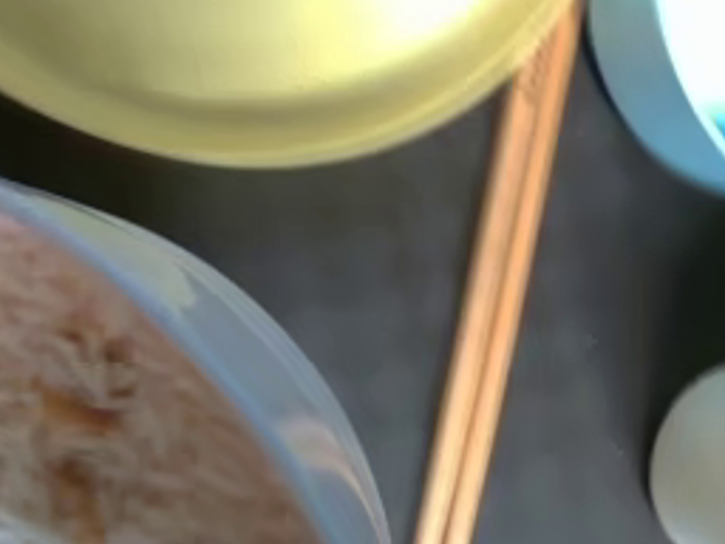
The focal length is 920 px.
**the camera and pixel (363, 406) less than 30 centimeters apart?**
Yes

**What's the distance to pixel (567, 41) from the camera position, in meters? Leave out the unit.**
0.240

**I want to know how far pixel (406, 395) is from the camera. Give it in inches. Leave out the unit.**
9.1

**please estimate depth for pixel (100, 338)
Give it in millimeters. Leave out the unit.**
121

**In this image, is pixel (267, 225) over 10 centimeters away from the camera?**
Yes

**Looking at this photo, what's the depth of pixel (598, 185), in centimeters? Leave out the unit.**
24.9

